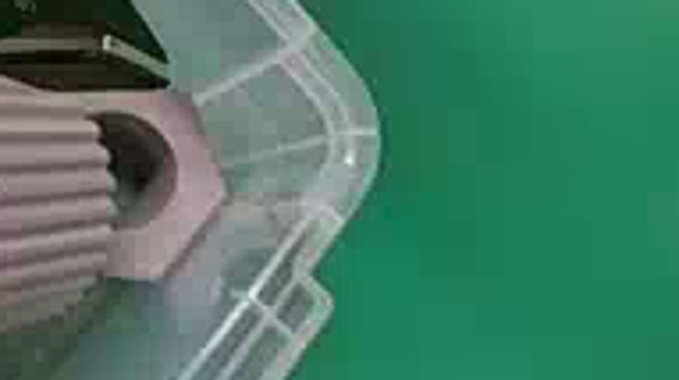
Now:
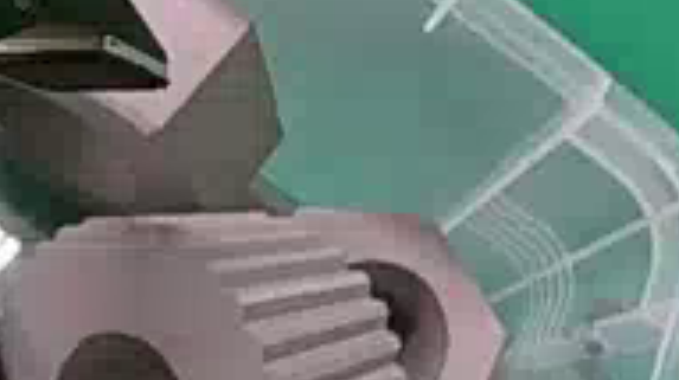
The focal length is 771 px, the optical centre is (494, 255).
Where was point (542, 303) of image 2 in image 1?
[256, 177]
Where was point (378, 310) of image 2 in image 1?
[100, 155]
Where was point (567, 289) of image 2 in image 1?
[271, 172]
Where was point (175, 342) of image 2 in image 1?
out of view
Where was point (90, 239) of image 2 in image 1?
out of view
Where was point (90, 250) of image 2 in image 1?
out of view
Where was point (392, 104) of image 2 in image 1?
out of view
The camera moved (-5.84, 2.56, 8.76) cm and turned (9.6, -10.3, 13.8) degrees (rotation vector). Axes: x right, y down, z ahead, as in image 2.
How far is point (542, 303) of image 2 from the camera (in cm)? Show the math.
In image 1: (256, 177)
Lens distortion: small
Without the rotation = (256, 177) rotated by (-9.6, 10.3, -13.8) degrees = (404, 347)
Disparity in x = 404 - 542 = -138 px
Pixels from centre = 404 - 494 = -90 px
Depth = (focal length * move right - pixels from centre * move ahead) / disparity = (771 * (-5.84) - (-90) * 8.76) / (-138) = (-4502.64 - (-788.4)) / (-138) = -3714.24 / (-138) = 26.9 cm
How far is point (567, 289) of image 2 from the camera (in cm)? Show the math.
In image 1: (271, 172)
Lens distortion: small
Without the rotation = (271, 172) rotated by (-9.6, 10.3, -13.8) degrees = (417, 339)
Disparity in x = 417 - 567 = -150 px
Pixels from centre = 417 - 494 = -77 px
Depth = (focal length * move right - pixels from centre * move ahead) / disparity = (771 * (-5.84) - (-77) * 8.76) / (-150) = (-4502.64 - (-674.52)) / (-150) = -3828.12 / (-150) = 25.5 cm
